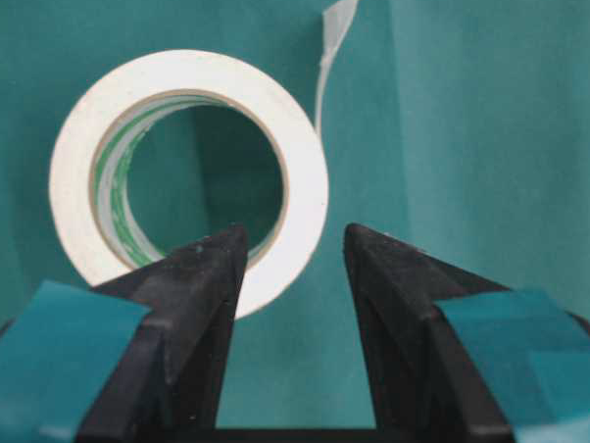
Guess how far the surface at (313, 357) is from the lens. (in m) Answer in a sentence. It's roughly 0.300 m from the lens.
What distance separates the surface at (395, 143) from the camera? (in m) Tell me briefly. Maybe 0.296 m.
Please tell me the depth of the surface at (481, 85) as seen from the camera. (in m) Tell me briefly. Around 0.295 m.
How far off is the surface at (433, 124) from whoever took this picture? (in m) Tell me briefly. Estimated at 0.296 m.
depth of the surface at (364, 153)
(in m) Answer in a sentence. It's roughly 0.296 m from the lens.
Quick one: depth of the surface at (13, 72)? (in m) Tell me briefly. 0.288 m.
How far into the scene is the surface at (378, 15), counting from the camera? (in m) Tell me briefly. Looks like 0.292 m.
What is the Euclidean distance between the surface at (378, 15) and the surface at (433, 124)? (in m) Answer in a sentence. I get 0.057 m.
